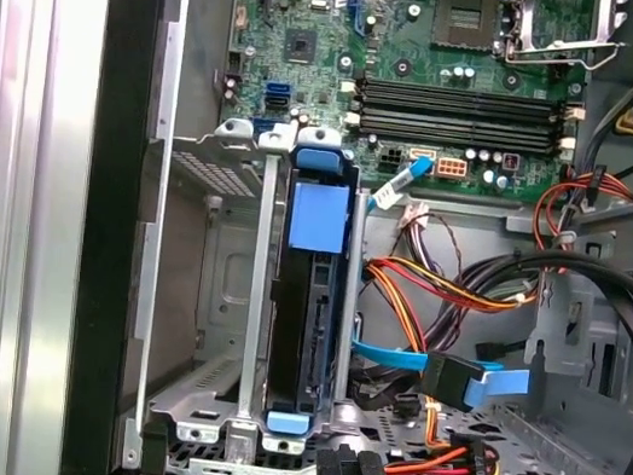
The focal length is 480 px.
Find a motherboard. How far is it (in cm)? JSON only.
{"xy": [406, 70], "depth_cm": 32.4}
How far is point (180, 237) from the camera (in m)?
0.282
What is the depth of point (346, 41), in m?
0.325
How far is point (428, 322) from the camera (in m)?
0.338
